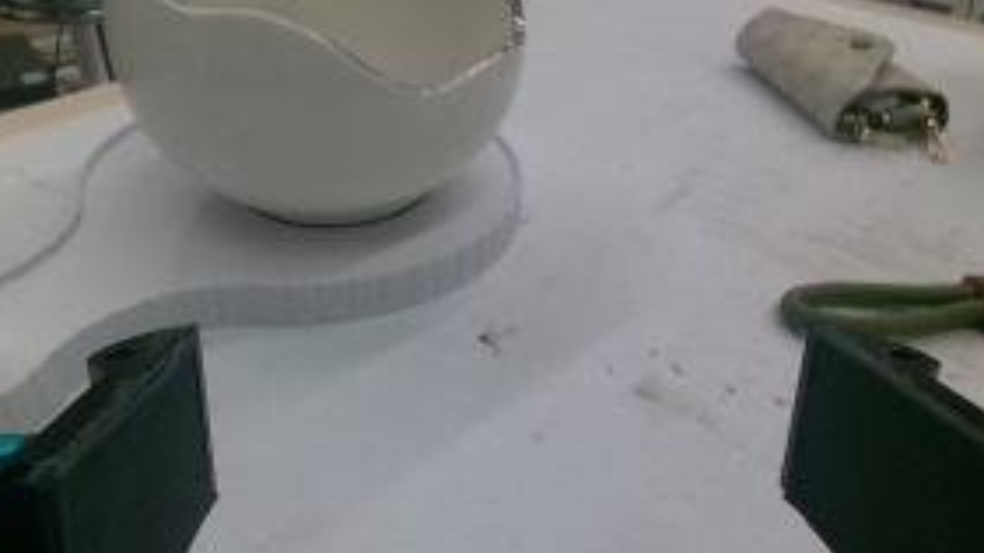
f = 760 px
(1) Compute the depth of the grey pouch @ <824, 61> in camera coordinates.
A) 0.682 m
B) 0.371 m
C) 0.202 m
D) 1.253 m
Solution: B
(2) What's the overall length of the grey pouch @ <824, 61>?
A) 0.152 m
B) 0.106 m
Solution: B
